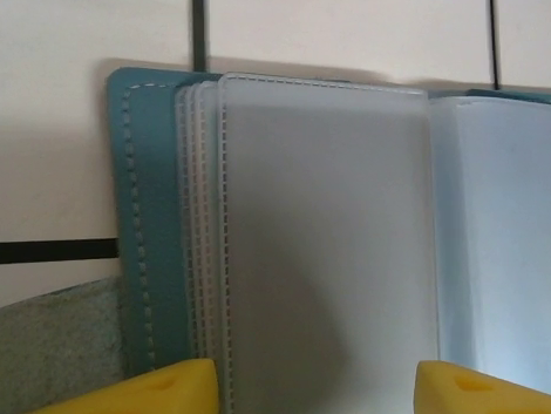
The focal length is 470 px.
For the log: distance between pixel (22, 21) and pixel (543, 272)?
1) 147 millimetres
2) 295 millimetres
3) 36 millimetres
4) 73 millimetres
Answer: 1
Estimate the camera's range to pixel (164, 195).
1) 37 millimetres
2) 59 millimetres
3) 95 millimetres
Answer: 3
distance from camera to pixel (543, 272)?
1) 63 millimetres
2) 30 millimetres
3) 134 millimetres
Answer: 3
